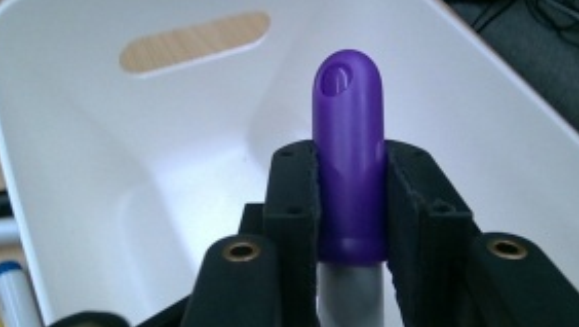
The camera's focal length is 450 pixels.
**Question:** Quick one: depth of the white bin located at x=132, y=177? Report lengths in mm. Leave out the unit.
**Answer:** 277

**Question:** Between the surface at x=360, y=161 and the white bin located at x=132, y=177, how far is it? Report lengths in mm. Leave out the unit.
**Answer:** 213

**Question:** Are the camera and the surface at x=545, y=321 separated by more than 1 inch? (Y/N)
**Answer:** Y

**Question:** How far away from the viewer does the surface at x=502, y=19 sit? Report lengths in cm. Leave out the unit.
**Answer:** 155.7

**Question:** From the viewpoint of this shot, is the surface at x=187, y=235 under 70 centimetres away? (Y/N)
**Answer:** Y

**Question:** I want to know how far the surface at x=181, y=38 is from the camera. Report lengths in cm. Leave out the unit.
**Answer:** 37.7

